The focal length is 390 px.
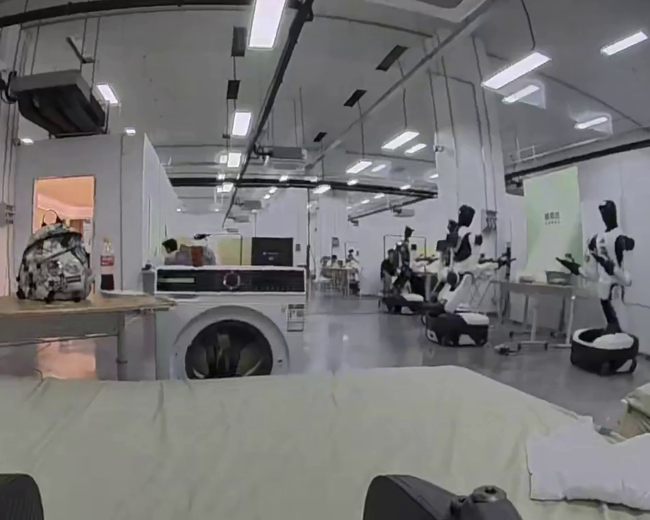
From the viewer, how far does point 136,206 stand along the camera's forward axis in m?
5.849

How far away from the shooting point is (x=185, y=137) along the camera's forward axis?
7702mm

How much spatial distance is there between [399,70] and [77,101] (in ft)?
21.680

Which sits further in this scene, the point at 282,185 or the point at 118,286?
the point at 282,185

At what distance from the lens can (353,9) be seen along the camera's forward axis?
5886 millimetres

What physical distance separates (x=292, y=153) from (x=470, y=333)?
5.423m

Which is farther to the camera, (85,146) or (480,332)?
(85,146)

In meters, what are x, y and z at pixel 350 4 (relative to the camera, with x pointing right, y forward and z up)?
(0.711, 5.735, 4.197)

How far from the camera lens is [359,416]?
71.8 cm

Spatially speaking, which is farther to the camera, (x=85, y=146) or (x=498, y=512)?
(x=85, y=146)

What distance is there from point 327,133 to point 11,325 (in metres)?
8.411

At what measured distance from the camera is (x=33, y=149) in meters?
5.218

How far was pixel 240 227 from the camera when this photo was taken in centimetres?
788.1

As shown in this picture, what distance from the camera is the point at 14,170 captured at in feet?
16.517

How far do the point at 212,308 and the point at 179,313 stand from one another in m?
0.129

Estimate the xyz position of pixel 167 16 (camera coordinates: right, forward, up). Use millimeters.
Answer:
(-2302, 5434, 4218)

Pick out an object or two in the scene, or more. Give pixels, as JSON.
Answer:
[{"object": "shirt", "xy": [607, 467]}]

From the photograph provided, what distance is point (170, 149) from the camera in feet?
24.994
